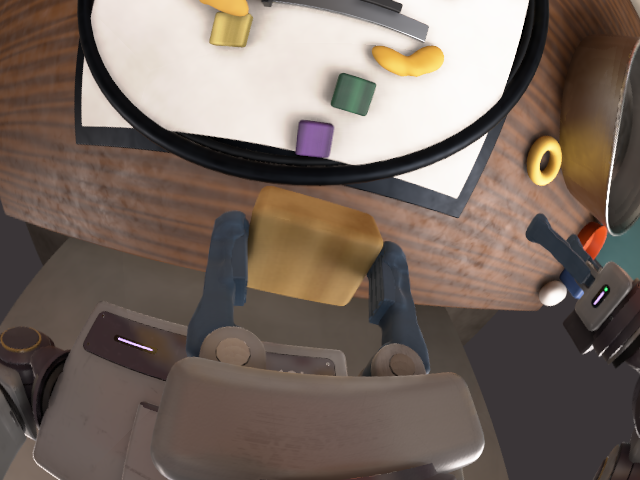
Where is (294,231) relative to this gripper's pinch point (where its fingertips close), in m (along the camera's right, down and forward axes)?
(-0.007, -0.006, -0.018)

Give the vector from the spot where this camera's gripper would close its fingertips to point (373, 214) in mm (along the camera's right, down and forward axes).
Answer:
(117, -56, 396)

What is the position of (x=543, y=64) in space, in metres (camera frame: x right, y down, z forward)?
(0.501, -0.393, 0.300)

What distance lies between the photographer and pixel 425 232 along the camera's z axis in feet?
1.813

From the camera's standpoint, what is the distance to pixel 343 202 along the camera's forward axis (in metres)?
0.500

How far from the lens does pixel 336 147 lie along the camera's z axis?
1.328 ft

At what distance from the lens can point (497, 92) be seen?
1.097 feet

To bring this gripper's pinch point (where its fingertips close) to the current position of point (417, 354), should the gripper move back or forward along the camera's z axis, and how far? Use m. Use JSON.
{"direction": "back", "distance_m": 0.050}

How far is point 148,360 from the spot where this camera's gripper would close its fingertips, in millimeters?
199

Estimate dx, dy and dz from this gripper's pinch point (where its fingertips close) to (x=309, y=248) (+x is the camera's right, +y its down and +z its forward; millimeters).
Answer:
(-1, 1, -12)

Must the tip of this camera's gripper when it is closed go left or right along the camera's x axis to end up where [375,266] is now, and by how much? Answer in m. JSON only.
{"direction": "right", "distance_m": 0.031}

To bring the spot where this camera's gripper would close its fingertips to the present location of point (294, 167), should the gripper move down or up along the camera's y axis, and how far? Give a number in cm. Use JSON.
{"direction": "up", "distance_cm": 12.8}

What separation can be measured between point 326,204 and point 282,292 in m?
0.050

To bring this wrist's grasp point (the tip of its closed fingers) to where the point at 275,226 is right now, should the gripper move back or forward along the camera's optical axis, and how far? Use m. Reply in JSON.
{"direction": "back", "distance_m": 0.020}

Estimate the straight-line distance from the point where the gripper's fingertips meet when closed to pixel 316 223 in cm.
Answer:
2.0

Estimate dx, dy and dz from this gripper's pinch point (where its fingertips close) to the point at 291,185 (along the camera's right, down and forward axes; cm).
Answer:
(-5.1, -10.7, 35.1)

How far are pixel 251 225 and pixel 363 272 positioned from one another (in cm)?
5.8

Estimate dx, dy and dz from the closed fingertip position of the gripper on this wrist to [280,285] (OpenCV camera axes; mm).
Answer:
(-16, 20, 1)

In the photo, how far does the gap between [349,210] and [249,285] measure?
63mm

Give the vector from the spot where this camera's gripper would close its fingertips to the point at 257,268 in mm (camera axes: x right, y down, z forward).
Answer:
(-26, 11, -6)
